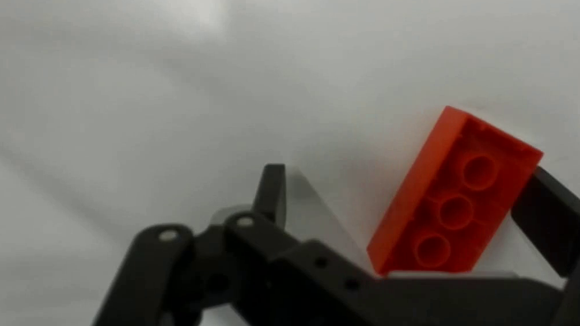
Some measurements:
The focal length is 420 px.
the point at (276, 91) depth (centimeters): 16
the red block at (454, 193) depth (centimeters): 15
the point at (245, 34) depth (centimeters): 15
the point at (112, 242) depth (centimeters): 17
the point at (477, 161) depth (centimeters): 14
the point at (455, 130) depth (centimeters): 14
